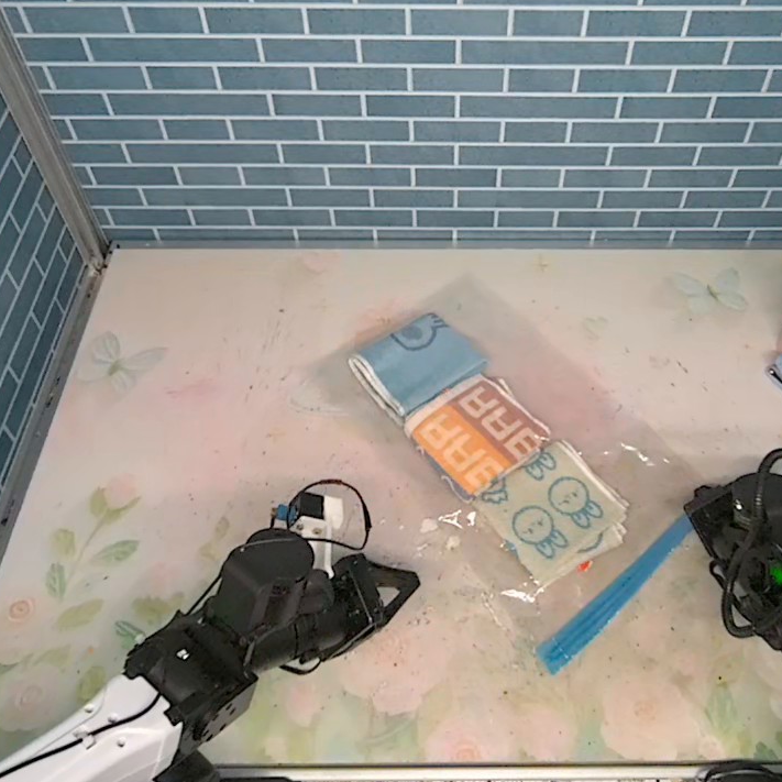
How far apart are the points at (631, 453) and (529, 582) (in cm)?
22.1
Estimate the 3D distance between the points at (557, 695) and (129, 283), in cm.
82.9
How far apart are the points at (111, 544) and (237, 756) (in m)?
0.281
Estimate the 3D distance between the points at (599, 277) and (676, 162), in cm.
19.9
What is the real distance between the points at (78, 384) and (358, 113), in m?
0.521
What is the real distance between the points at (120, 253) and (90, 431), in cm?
32.3
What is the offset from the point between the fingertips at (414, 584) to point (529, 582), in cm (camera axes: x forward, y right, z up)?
7.0, 12.2, -2.1
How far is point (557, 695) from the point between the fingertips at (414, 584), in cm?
18.9
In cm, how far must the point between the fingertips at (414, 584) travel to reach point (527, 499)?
19.2
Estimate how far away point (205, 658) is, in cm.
62.6
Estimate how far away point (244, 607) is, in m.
0.620
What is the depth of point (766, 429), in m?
1.035
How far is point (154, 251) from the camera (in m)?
1.270
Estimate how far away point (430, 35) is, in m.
0.997
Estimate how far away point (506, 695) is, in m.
0.829
